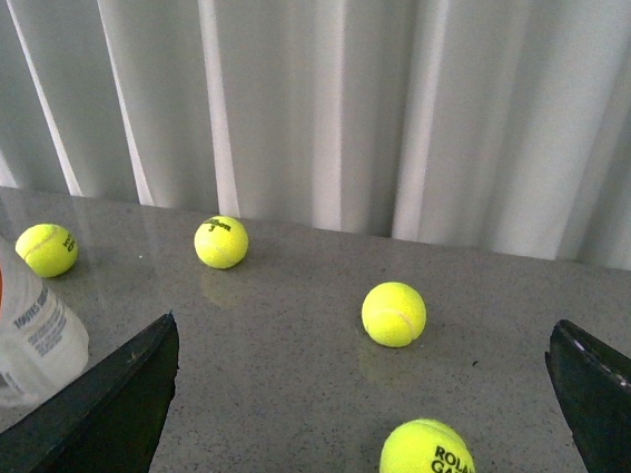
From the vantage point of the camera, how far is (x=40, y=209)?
72.8 cm

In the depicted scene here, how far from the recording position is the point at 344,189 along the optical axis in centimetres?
64.3

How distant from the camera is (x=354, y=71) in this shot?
1.797ft

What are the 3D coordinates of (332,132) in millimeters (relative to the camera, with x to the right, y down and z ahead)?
(23, -141, 600)

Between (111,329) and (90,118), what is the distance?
1.217 feet

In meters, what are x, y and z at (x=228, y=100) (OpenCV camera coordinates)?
(-0.117, -0.183, 0.594)

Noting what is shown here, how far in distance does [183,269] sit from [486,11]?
0.487 meters

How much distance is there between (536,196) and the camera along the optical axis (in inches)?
23.48

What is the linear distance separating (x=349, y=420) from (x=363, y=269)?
0.784 feet

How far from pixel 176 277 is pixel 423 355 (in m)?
0.324

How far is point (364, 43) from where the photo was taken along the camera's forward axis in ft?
1.747

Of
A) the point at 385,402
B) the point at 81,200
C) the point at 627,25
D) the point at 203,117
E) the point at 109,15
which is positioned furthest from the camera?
the point at 81,200

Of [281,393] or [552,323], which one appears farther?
[552,323]

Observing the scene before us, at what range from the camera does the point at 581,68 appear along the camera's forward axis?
500mm

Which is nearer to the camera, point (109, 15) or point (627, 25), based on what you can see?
point (627, 25)

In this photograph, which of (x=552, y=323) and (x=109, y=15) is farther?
(x=109, y=15)

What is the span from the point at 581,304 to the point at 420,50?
1.222 ft

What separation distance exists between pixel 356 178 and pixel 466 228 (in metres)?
0.183

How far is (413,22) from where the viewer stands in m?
0.530

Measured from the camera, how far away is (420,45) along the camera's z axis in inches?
20.74

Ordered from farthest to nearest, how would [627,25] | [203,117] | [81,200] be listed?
[81,200]
[203,117]
[627,25]

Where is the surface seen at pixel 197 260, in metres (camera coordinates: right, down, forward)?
(-0.163, 0.034, 0.614)

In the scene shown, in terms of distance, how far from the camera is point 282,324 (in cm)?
50.6
